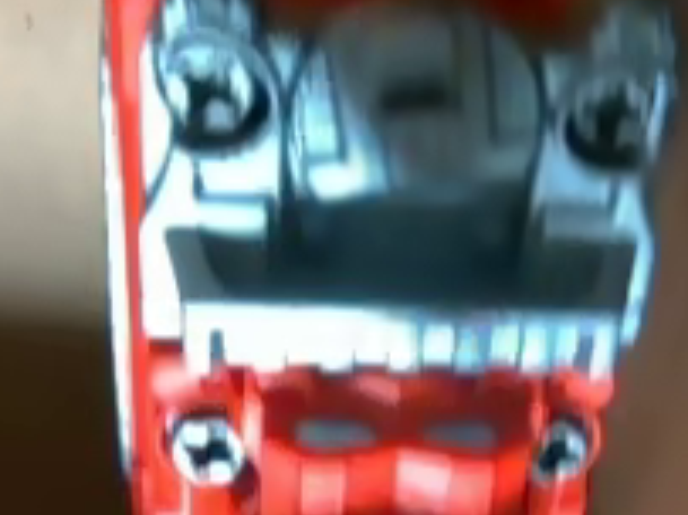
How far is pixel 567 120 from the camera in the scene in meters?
0.12

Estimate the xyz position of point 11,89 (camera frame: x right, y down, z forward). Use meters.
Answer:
(-0.049, -0.025, 0.169)

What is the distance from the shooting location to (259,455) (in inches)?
5.12

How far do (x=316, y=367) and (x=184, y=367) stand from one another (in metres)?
0.02

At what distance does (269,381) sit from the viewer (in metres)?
0.13

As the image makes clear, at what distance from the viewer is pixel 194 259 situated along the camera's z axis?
12.1 cm

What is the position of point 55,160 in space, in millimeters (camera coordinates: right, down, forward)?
(-44, -15, 175)

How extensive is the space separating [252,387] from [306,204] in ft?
0.08

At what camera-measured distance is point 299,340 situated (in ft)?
0.40

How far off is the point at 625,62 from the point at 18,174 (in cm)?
10.0

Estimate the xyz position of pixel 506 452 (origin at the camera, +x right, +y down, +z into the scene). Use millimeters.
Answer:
(19, 23, 128)

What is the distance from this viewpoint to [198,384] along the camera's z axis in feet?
0.43

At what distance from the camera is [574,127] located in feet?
0.39

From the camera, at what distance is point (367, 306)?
12.0 cm

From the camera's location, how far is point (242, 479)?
13.4 cm
